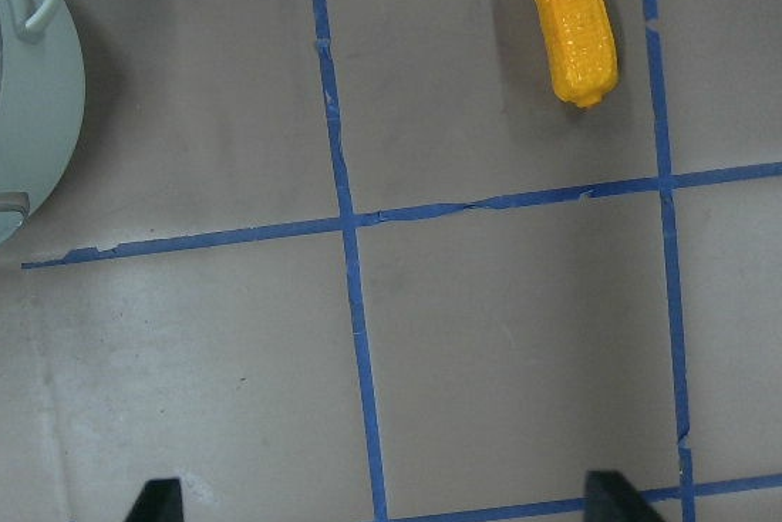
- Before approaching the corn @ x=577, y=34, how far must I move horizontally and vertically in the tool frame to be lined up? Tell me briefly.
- Shift 15.2 centimeters right and 17.6 centimeters up.
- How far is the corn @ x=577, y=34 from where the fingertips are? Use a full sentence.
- The gap from the gripper tips to the corn @ x=577, y=34 is around 37.5 centimeters.
